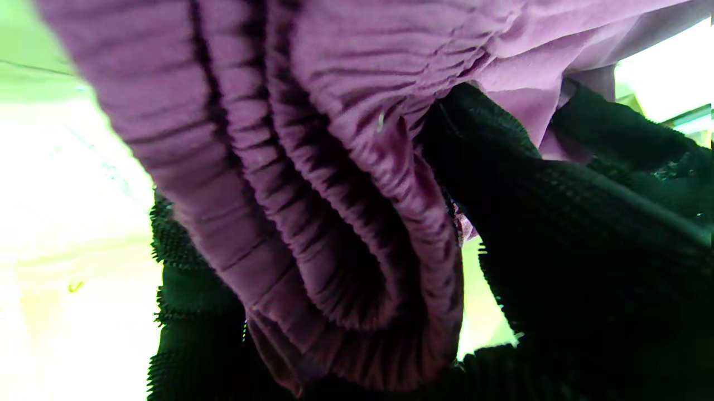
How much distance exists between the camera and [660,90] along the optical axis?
0.325 metres

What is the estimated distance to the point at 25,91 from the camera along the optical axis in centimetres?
8.0

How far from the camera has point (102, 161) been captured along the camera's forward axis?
0.405 ft

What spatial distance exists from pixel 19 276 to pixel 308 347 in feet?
1.054

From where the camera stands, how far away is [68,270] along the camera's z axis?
285 mm

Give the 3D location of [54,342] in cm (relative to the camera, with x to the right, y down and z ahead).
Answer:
(-34.7, 16.1, 34.8)

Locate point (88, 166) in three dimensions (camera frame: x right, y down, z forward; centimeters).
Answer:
(-10.8, -1.5, 12.4)

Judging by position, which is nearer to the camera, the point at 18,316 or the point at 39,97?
the point at 39,97

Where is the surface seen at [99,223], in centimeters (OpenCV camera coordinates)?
(-16.0, 1.2, 19.1)

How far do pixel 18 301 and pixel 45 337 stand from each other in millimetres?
52

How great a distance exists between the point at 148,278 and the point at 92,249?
0.607ft

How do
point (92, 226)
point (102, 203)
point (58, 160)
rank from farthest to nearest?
point (92, 226)
point (102, 203)
point (58, 160)

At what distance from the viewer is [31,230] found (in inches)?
6.63

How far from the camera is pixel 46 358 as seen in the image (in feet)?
1.119

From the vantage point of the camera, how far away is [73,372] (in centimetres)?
34.7

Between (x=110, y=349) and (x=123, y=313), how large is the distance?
42mm

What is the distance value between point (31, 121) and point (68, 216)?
10.2 centimetres

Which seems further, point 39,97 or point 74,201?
point 74,201

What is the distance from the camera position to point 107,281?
15.12 inches

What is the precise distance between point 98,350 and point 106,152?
37.8 centimetres

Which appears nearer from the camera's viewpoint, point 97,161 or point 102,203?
point 97,161

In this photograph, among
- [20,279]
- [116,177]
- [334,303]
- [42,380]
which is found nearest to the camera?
[334,303]

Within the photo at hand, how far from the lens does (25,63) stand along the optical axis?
72 millimetres
